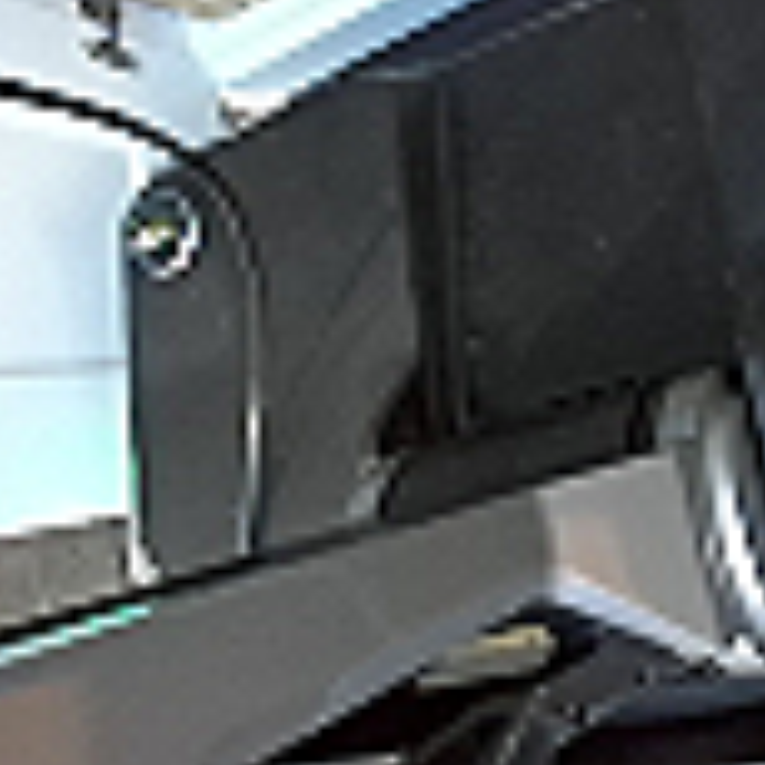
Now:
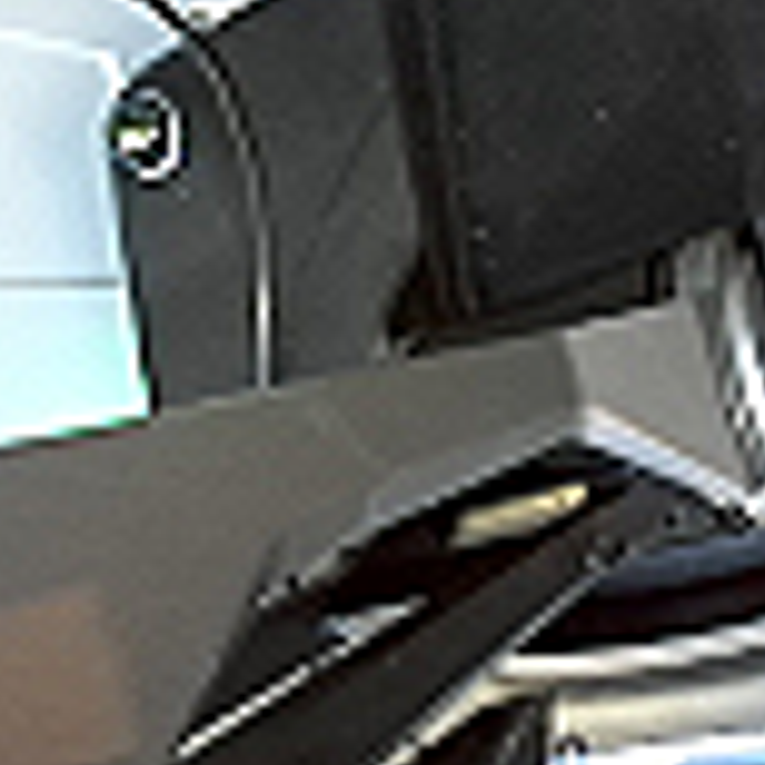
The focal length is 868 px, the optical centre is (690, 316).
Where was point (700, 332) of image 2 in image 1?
[680, 484]
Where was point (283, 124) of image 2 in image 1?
[293, 230]
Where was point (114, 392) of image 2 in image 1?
[102, 477]
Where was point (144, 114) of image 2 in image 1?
[160, 213]
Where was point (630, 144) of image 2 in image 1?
[628, 270]
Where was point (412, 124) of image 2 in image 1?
[418, 238]
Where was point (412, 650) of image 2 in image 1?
out of view
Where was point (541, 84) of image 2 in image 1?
[546, 206]
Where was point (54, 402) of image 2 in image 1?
[42, 489]
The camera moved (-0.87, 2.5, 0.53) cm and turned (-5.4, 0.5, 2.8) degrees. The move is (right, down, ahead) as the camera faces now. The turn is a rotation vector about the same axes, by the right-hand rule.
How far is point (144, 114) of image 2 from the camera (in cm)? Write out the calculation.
Match in image 1: (160, 213)
Lens distortion: small
With the camera's turn undone = (160, 213) rotated by (5.4, -0.5, -2.8) degrees = (135, 155)
Parallax in y = 155 - 114 = 41 px
Pixels from centre = 155 - 316 = -161 px
Depth = (focal length * move down - pixels from centre * move ahead) / parallax = (868 * 2.5 - (-161) * 0.53) / 41 = (2170 - (-85.33)) / 41 = 2255.33 / 41 = 55.0 cm
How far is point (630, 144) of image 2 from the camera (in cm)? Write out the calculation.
Match in image 1: (628, 270)
Lens distortion: small
With the camera's turn undone = (628, 270) rotated by (5.4, -0.5, -2.8) degrees = (616, 191)
Parallax in y = 191 - 144 = 47 px
Pixels from centre = 191 - 316 = -125 px
Depth = (focal length * move down - pixels from centre * move ahead) / parallax = (868 * 2.5 - (-125) * 0.53) / 47 = (2170 - (-66.25)) / 47 = 2236.25 / 47 = 47.6 cm
